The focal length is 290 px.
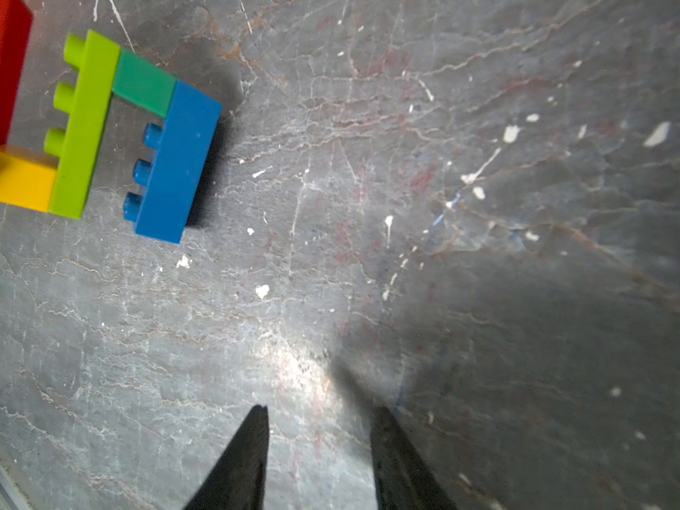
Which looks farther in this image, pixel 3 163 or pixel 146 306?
pixel 146 306

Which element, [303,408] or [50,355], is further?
[50,355]

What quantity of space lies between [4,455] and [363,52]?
359 mm

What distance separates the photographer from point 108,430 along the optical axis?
0.529 feet

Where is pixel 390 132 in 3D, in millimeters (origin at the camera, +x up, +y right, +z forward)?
(44, 19, 111)

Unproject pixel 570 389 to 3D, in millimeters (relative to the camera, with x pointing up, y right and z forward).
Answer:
(-38, 69, 90)

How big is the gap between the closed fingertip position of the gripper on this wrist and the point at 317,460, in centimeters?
3.5

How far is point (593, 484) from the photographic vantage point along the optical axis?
8.7 centimetres

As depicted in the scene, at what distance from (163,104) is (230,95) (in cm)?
3.9

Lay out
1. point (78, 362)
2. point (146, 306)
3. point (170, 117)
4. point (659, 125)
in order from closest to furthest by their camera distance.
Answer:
point (659, 125), point (170, 117), point (146, 306), point (78, 362)

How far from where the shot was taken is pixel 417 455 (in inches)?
2.86

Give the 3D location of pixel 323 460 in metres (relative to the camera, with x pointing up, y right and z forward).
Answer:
(-0.077, -0.007, 0.115)

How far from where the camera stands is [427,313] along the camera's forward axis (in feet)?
0.342

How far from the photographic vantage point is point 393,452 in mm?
72

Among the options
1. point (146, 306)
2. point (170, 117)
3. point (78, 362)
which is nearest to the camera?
point (170, 117)

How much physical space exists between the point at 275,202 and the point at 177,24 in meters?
0.117

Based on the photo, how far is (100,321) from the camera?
16.7 cm

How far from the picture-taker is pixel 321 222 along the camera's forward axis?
0.119m

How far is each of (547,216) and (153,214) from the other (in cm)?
14.7

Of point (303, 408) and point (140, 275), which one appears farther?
point (140, 275)

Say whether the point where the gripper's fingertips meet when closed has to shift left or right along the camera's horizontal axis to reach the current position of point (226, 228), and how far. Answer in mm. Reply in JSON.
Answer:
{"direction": "left", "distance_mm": 51}

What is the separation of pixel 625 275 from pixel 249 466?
0.375 ft

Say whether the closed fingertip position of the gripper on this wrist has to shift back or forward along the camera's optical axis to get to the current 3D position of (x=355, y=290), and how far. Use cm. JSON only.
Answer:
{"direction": "forward", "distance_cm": 1.9}

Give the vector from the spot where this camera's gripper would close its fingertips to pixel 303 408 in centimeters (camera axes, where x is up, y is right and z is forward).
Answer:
(-0.9, -1.1, 2.4)

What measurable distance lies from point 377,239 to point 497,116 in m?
0.055

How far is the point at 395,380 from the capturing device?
0.107 m

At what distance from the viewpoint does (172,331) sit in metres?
0.146
